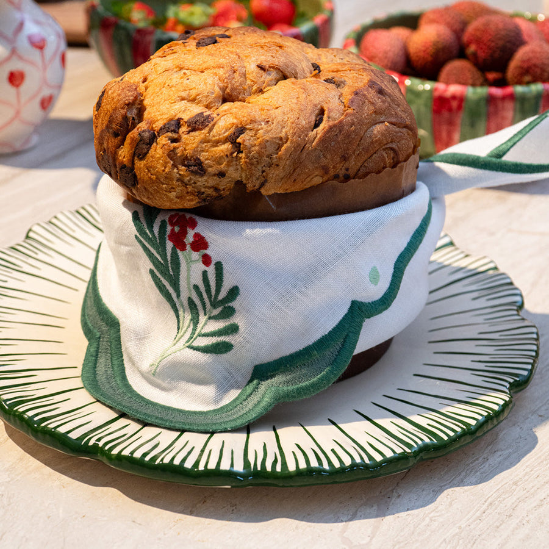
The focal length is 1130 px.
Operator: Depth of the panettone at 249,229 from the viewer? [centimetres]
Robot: It's roughly 48.7 centimetres from the lens.
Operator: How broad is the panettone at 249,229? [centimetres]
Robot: About 17.8 centimetres, judging by the image.
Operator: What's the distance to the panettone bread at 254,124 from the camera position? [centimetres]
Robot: That's 47.8 centimetres.
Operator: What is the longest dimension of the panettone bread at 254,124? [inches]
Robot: Looks like 5.5 inches.
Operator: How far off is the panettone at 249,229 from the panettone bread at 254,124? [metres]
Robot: That's roughly 0.045 metres.
